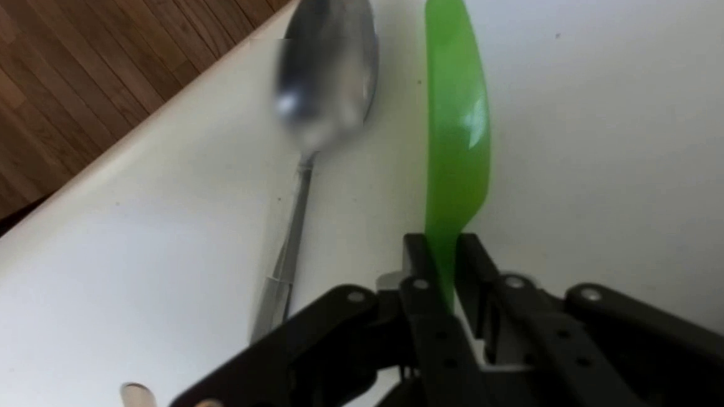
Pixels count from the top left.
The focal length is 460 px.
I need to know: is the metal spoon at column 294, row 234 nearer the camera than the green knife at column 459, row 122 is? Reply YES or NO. NO
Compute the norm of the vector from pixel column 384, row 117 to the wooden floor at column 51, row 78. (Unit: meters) 1.323 meters
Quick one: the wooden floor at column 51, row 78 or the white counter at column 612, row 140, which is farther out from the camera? the wooden floor
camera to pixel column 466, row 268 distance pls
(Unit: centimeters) 15.1 centimeters
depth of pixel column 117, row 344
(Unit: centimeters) 22.6 centimeters
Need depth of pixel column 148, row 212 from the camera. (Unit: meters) 0.194 meters
